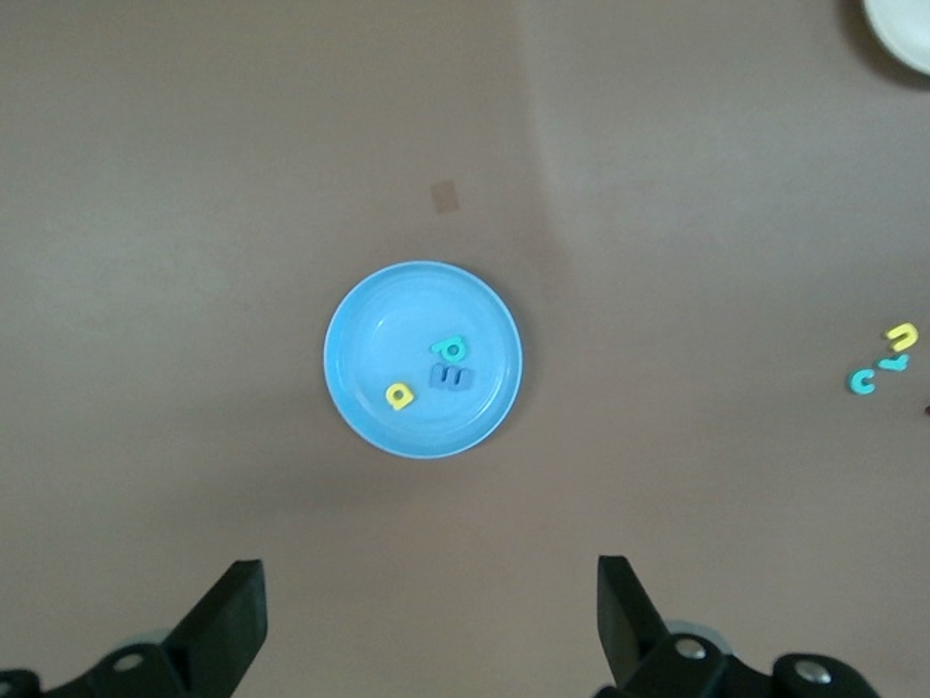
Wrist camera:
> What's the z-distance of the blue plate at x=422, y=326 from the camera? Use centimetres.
57.4 centimeters
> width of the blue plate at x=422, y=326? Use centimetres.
19.7 centimeters
